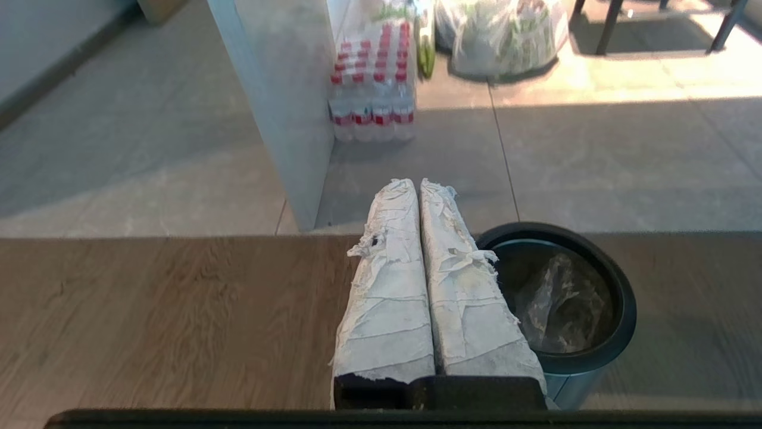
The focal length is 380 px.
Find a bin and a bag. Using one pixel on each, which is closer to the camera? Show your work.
Bin: pixel (622, 322), depth ≈ 42.9 cm
Bag: pixel (557, 310), depth ≈ 52.8 cm
Compare the depths: 42.9 < 52.8
Closer to the camera: bin
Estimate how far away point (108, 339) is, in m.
0.844
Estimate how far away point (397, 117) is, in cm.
115.1
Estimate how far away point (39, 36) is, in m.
1.634
